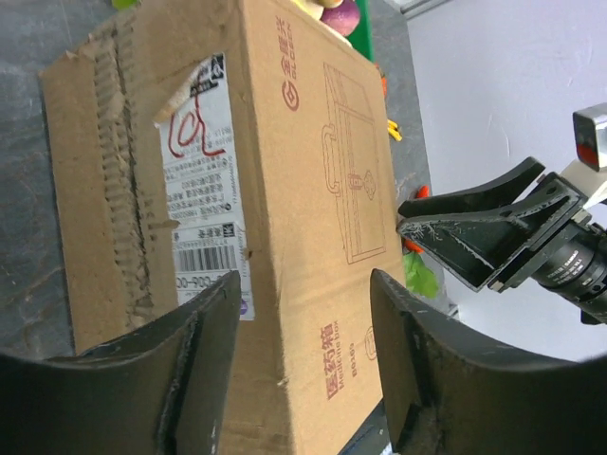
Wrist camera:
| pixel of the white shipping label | 204,190 |
